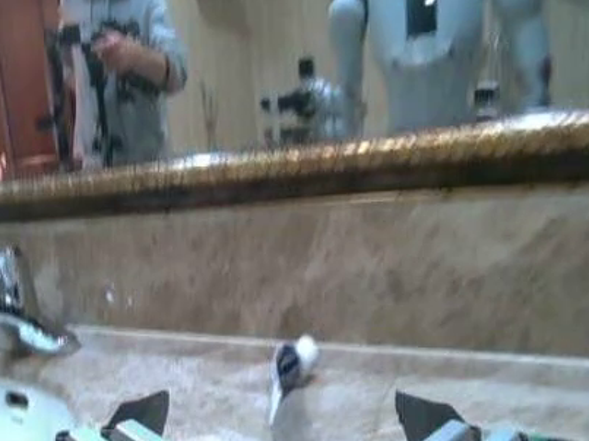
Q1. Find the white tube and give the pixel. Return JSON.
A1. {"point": [288, 368]}

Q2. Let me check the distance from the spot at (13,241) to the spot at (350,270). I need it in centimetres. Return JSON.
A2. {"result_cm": 41.8}

